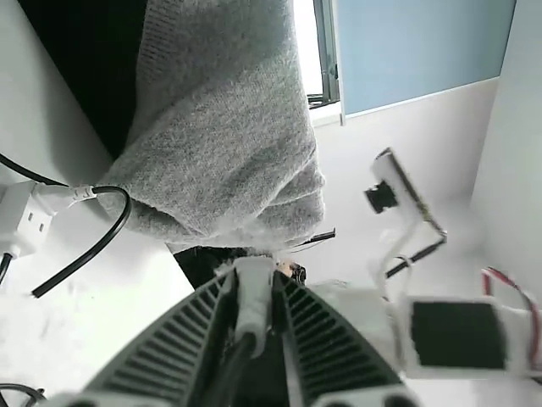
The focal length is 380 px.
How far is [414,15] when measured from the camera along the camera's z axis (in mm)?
2062

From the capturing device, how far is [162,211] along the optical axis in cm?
38.1

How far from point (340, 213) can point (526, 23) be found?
1.677 meters

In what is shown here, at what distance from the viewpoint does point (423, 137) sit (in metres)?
2.676

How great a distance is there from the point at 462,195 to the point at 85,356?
3.350 metres

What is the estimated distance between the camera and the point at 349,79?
228.1 centimetres

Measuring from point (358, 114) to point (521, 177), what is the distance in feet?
3.804

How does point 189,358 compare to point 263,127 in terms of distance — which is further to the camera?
point 263,127

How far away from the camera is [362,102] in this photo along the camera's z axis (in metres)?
2.387

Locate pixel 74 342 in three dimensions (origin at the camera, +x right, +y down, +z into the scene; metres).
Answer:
(-0.157, 0.110, 0.306)

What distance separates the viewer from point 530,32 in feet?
6.856

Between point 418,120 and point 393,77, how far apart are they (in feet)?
1.405

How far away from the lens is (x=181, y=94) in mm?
386

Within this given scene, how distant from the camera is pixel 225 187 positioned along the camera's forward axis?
39.8 centimetres

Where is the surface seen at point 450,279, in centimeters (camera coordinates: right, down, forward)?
(146.4, 60.6, 313.1)

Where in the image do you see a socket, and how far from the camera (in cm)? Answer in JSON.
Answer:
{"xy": [21, 219], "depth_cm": 26.8}

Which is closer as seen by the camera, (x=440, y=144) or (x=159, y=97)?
(x=159, y=97)

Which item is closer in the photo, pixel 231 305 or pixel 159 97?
pixel 231 305
